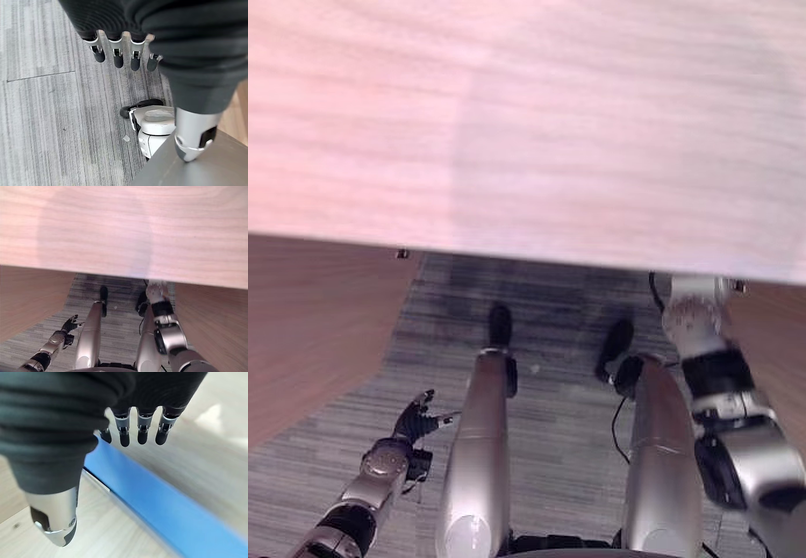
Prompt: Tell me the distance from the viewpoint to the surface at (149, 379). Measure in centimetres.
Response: 6.2 cm

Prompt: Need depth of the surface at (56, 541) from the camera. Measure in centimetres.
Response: 8.5 cm

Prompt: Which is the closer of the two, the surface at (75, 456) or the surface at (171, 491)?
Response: the surface at (75, 456)

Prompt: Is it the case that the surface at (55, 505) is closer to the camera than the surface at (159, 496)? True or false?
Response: true

